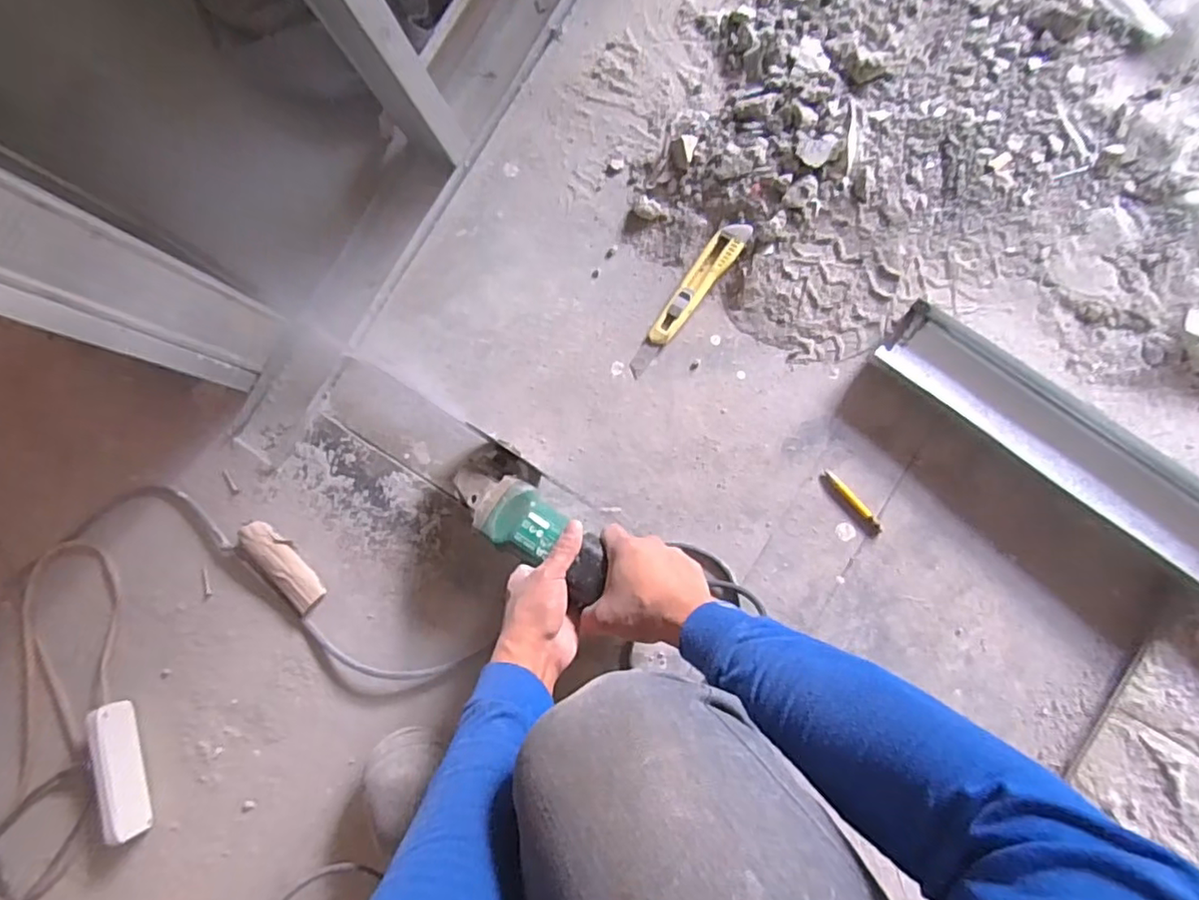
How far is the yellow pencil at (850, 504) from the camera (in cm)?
61.9
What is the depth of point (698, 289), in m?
0.658
